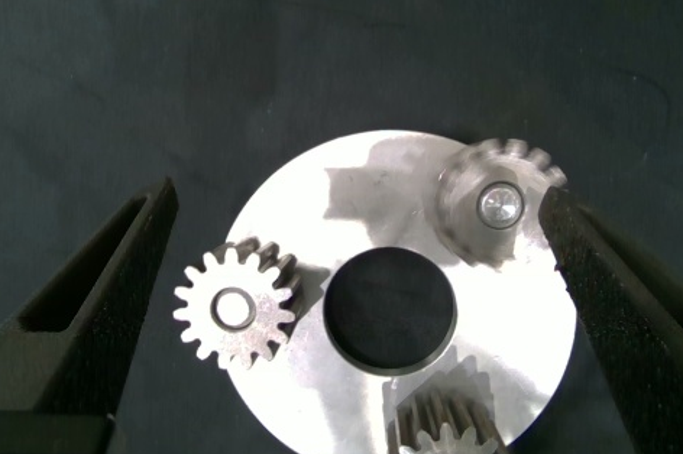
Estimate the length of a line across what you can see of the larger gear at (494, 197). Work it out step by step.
Real size ≈ 4.4 cm
Opposite edges: (467, 261), (519, 140)
Size in the image = √((519 − 467)² + (261 − 140)²) = 132 px
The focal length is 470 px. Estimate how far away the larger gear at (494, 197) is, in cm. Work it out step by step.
Distance = focal length × real size / size in the image = 470 × 4.4 / 132 = 15.7 cm
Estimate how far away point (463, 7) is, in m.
0.18
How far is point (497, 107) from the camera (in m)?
0.18
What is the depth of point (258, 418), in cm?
18.7
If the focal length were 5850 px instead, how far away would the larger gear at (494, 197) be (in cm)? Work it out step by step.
Distance = focal length × real size / size in the image = 5850 × 4.4 / 132 = 195.0 cm
